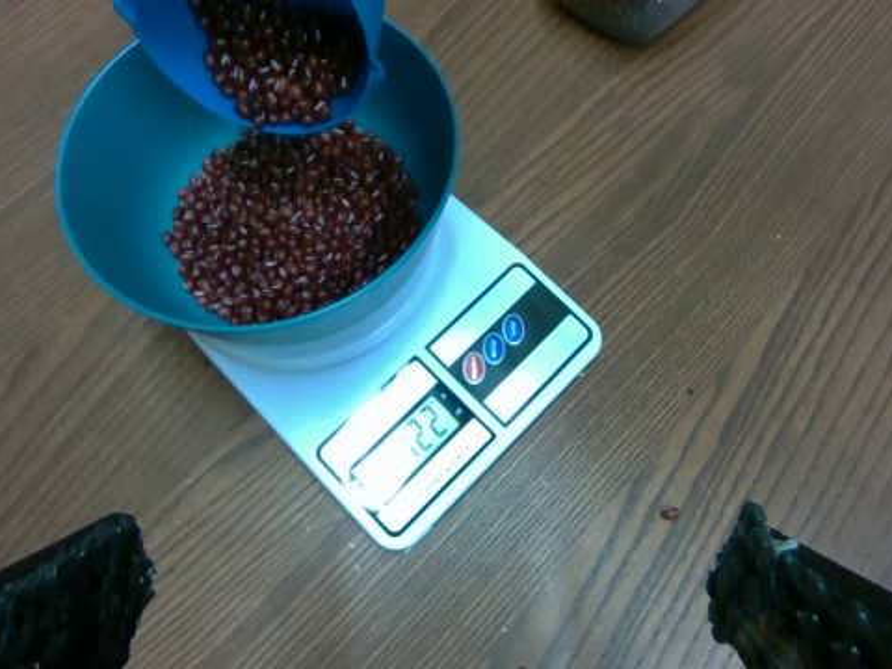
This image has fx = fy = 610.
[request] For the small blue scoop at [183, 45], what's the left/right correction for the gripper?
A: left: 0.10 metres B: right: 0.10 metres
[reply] A: left: 0.10 metres
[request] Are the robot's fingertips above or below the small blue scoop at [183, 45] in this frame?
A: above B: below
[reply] B: below
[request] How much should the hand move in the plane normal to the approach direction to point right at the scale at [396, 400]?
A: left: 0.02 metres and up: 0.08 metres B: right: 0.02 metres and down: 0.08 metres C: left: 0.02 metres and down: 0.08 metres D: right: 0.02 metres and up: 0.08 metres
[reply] C: left: 0.02 metres and down: 0.08 metres
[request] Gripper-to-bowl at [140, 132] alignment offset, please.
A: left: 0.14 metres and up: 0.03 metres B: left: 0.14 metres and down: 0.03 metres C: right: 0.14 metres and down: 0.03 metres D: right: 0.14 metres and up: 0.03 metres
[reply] A: left: 0.14 metres and up: 0.03 metres
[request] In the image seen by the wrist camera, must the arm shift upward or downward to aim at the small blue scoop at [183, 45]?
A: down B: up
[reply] B: up
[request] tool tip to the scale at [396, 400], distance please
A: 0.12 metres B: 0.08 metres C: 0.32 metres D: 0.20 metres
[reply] D: 0.20 metres
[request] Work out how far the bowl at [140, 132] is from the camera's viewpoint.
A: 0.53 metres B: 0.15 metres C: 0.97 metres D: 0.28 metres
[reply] D: 0.28 metres
